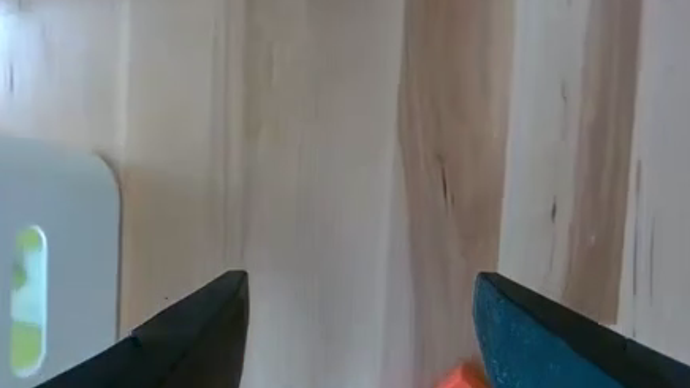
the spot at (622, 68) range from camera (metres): 0.20
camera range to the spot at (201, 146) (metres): 0.24
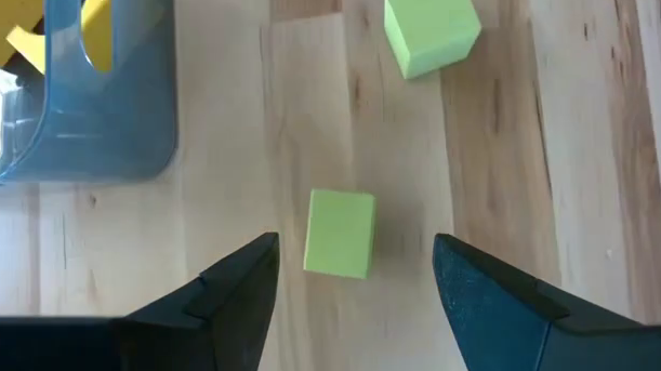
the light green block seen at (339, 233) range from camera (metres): 0.15
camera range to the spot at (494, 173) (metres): 0.16
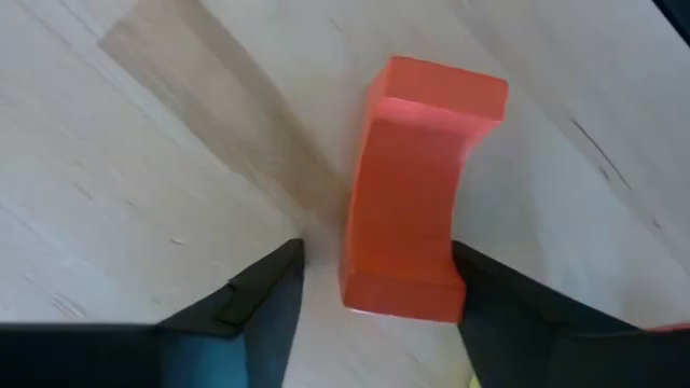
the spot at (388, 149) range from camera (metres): 0.09
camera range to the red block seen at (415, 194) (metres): 0.10
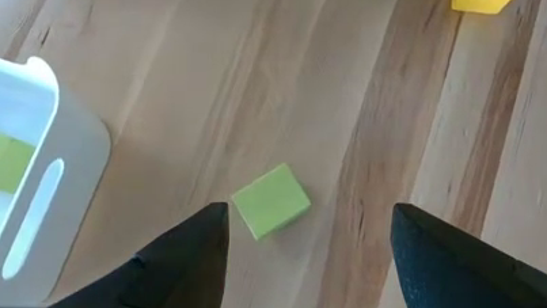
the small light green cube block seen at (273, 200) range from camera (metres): 0.25
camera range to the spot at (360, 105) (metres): 0.27
